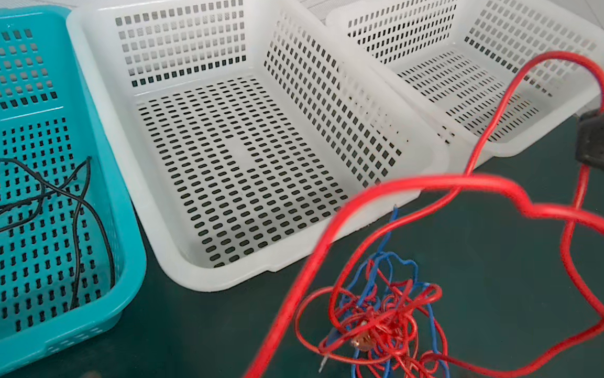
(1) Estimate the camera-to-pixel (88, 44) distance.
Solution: 14.1 inches.
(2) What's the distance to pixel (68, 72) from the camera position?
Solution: 15.3 inches.
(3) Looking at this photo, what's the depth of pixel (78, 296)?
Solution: 11.6 inches.
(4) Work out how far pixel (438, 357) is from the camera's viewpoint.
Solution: 12.5 inches.
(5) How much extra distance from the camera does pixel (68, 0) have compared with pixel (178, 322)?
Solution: 3.8 inches.
